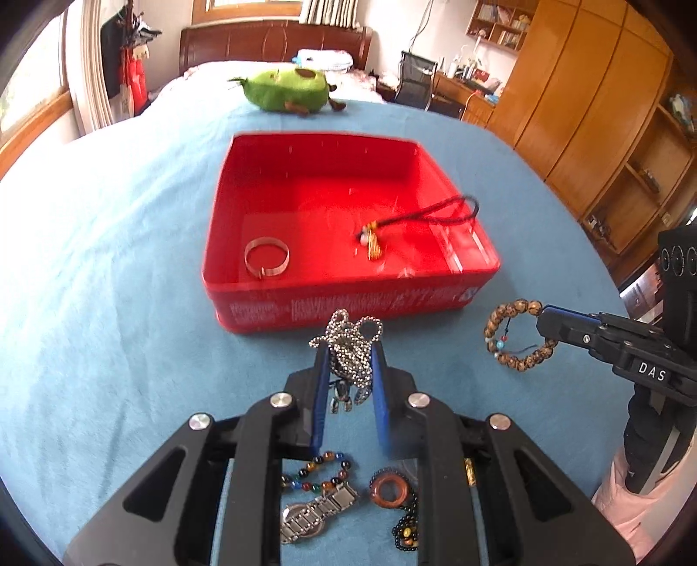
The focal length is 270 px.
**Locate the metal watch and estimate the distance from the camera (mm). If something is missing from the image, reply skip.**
column 316, row 510, 140 mm

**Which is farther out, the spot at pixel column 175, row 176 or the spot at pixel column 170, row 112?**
spot at pixel column 170, row 112

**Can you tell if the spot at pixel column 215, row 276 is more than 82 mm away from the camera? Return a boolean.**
True

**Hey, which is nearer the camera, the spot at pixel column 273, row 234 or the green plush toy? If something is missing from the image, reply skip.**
spot at pixel column 273, row 234

